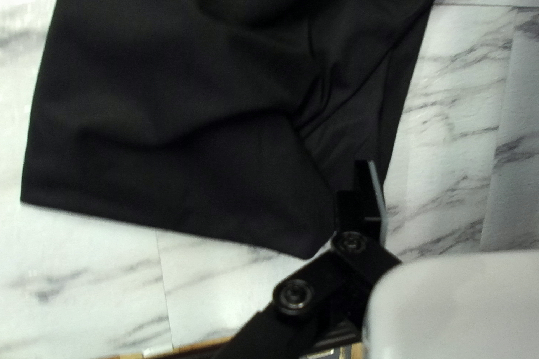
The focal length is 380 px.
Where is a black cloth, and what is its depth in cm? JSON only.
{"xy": [145, 118], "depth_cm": 22.3}
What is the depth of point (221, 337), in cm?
32.7
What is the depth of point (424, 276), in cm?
7.6
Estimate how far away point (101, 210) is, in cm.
25.0
